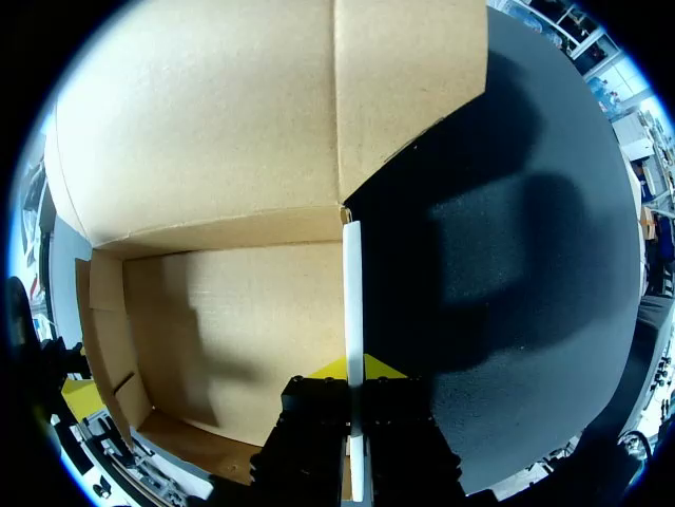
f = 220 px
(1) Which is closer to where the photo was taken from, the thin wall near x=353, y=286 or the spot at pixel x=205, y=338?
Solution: the thin wall near x=353, y=286
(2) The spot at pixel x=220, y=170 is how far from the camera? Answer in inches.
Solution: 3.7 in
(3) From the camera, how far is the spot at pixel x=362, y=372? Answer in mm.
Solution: 73 mm
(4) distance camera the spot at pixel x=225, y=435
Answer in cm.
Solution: 15.0 cm
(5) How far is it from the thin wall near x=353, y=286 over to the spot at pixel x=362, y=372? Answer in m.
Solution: 0.031 m
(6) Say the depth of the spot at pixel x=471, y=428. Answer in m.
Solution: 0.112 m
